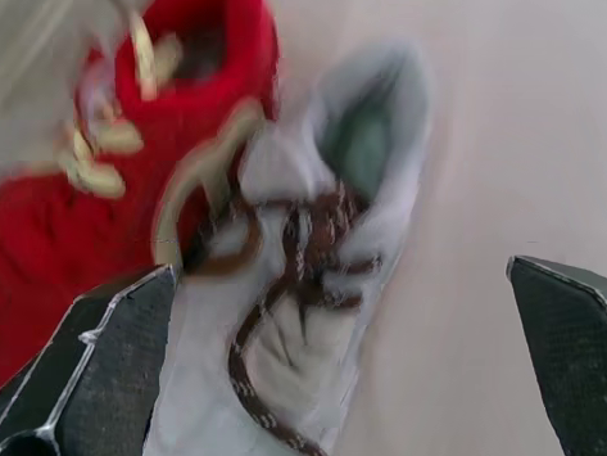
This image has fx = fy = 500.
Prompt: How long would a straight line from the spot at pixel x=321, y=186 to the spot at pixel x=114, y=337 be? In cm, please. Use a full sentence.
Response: A string stretched from the spot at pixel x=321, y=186 to the spot at pixel x=114, y=337 would measure 8.8 centimetres.

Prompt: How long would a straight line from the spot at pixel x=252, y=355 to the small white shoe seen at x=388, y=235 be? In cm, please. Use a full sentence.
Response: A string stretched from the spot at pixel x=252, y=355 to the small white shoe seen at x=388, y=235 would measure 5.6 centimetres.

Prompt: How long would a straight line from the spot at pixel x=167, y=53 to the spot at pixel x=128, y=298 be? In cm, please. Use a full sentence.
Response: A string stretched from the spot at pixel x=167, y=53 to the spot at pixel x=128, y=298 would measure 10.1 centimetres.

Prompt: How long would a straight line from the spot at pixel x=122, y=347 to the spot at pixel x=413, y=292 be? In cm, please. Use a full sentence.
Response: A string stretched from the spot at pixel x=122, y=347 to the spot at pixel x=413, y=292 would measure 13.7 centimetres.

